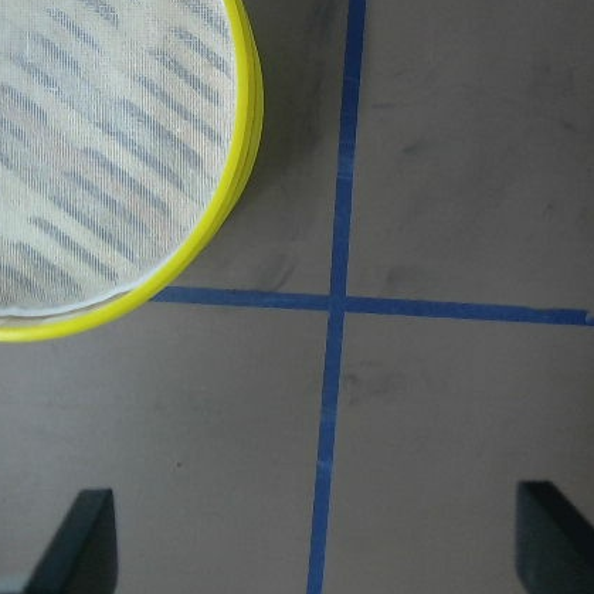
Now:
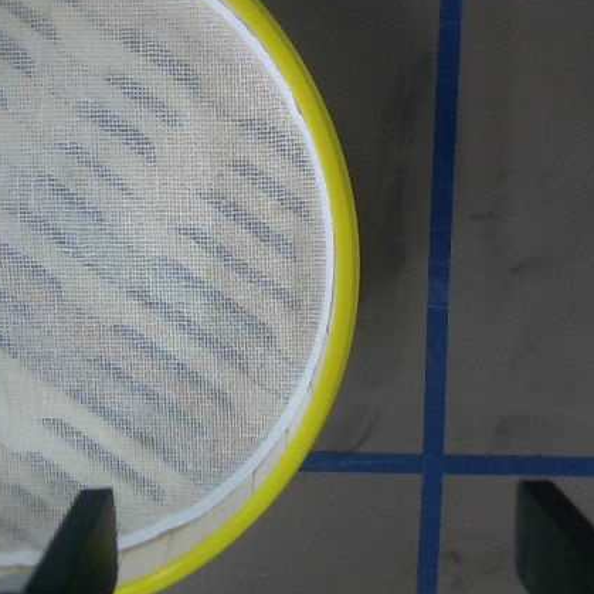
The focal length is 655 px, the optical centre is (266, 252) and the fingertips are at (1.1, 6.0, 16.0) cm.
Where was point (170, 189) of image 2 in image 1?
[128, 46]
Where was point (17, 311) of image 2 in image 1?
[14, 134]
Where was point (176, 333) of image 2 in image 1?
[129, 156]
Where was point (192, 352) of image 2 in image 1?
[141, 170]
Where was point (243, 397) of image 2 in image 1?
[176, 205]
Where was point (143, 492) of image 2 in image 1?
[102, 274]
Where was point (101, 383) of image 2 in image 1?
[74, 191]
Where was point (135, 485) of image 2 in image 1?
[96, 269]
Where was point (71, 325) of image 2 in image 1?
[53, 146]
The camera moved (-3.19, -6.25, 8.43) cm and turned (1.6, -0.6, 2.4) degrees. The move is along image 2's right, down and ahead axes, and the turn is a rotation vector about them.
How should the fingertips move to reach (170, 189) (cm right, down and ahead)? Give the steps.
In image 1: (128, 46)
Lens distortion: small
Without the rotation = (128, 46) rotated by (-1.6, 0.6, -2.4) degrees = (128, 72)
Disparity in y = 72 − 189 = -117 px
Pixels from centre = 72 − 252 = -180 px
Depth = (focal length × move down − pixels from centre × move ahead) / disparity = (655 × (-6.25) − (-180) × 8.43) / (-117) = (-4093.75 − (-1517.4)) / (-117) = -2576.35 / (-117) = 22.0 cm
Right of the camera = (x − centre x) × depth / focal length = (170 − 266) × 22.0 / 655 = -3.2 cm
Down from the camera = (y − centre y) × depth / focal length = (189 − 252) × 22.0 / 655 = -2.1 cm
From the fingertips = (right, down, depth) − fingertips = (-3.2, -2.1, 22.0) − (1.1, 6.0, 16.0) = (-4.3, -8.1, 6.0) cm
Between the fingers? no
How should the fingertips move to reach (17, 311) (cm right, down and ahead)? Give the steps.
In image 1: (14, 134)
Lens distortion: small
Without the rotation = (14, 134) rotated by (-1.6, 0.6, -2.4) degrees = (19, 164)
Disparity in y = 164 − 311 = -147 px
Pixels from centre = 164 − 252 = -88 px
Depth = (focal length × move down − pixels from centre × move ahead) / disparity = (655 × (-6.25) − (-88) × 8.43) / (-147) = (-4093.75 − (-741.84)) / (-147) = -3351.91 / (-147) = 22.8 cm
Right of the camera = (x − centre x) × depth / focal length = (17 − 266) × 22.8 / 655 = -8.7 cm
Down from the camera = (y − centre y) × depth / focal length = (311 − 252) × 22.8 / 655 = 2.1 cm
From the fingertips = (right, down, depth) − fingertips = (-8.7, 2.1, 22.8) − (1.1, 6.0, 16.0) = (-9.8, -3.9, 6.8) cm
Between the fingers? no
